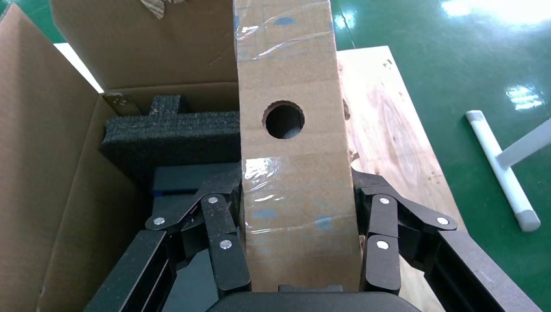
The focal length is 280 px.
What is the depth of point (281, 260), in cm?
12.3
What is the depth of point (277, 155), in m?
0.130
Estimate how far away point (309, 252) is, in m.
0.123
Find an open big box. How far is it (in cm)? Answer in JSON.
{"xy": [39, 195], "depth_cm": 29.4}
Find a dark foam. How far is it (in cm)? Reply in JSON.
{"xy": [175, 134], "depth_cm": 39.0}
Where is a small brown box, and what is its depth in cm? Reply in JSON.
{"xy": [286, 162], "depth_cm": 12.9}
